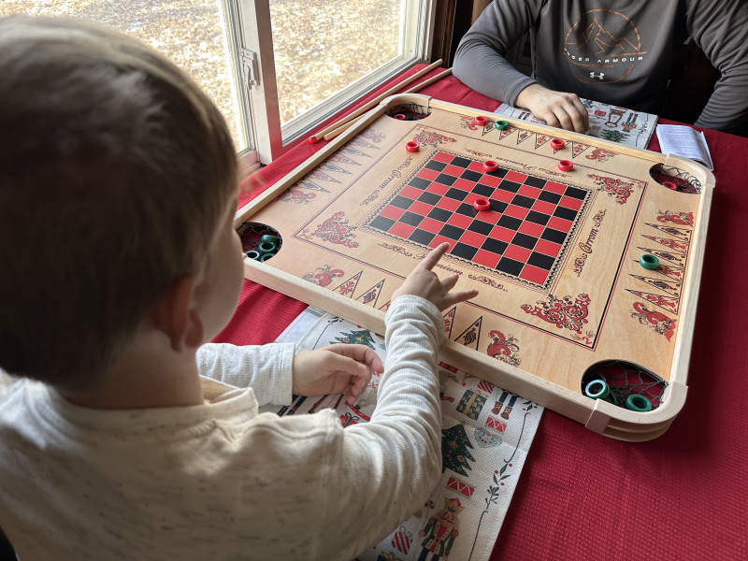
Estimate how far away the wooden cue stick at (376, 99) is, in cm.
143.3
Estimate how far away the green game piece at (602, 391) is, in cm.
75.0
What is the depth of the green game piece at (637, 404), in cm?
74.5
